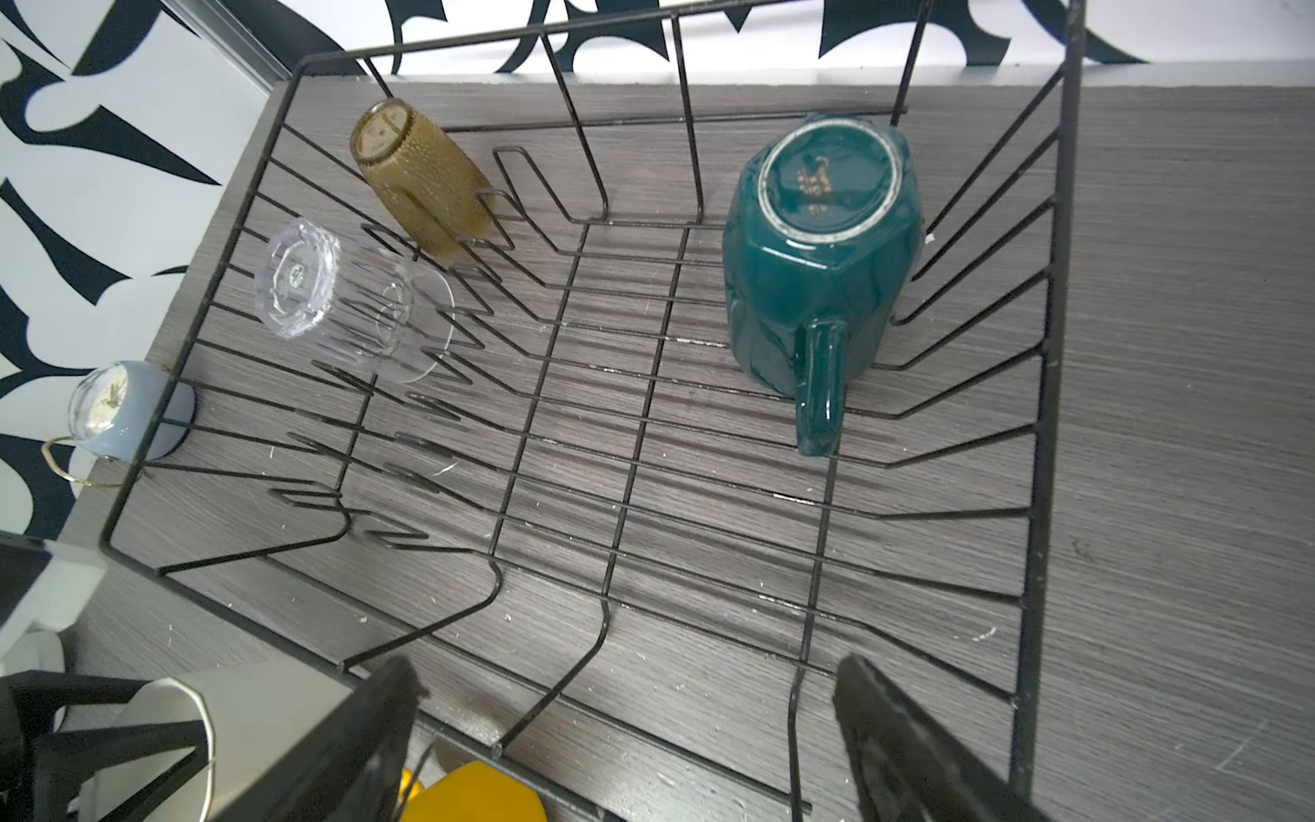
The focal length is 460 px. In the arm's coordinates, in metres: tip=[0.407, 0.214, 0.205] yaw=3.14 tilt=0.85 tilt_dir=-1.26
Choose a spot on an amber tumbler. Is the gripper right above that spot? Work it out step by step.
Amber tumbler: pixel (420, 179)
Going straight down, the gripper lands at: (732, 614)
Offset right in the image ≈ -0.174 m
Offset up in the image ≈ 0.260 m
Image right, in the arm's axes = (cos(yaw), sin(yaw)) = (cos(3.14), sin(3.14)) = (-1.000, 0.002)
Image up, in the arm's axes = (-sin(yaw), cos(yaw)) = (-0.002, -1.000)
Move = offset right * image right + offset up * image up = -0.174 * (-1.000, 0.002) + 0.260 * (-0.002, -1.000) = (0.173, -0.260) m
Target = tip + move = (0.407, 0.214) + (0.173, -0.260) = (0.580, -0.046) m
Length of the move = sqrt(0.173^2 + (-0.260)^2) = 0.312 m
Lined up (within 0.02 m)? 0.312 >= 0.02, so no
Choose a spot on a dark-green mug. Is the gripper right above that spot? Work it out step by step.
Dark-green mug: pixel (819, 255)
Going straight down, the gripper lands at: (732, 614)
Offset right in the image ≈ 0.056 m
Offset up in the image ≈ 0.117 m
Image right, in the arm's axes = (cos(yaw), sin(yaw)) = (cos(3.14), sin(3.14)) = (-1.000, 0.002)
Image up, in the arm's axes = (-sin(yaw), cos(yaw)) = (-0.002, -1.000)
Move = offset right * image right + offset up * image up = 0.056 * (-1.000, 0.002) + 0.117 * (-0.002, -1.000) = (-0.056, -0.117) m
Target = tip + move = (0.407, 0.214) + (-0.056, -0.117) = (0.351, 0.097) m
Length of the move = sqrt((-0.056)^2 + (-0.117)^2) = 0.130 m
Lined up (within 0.02 m)? 0.130 >= 0.02, so no
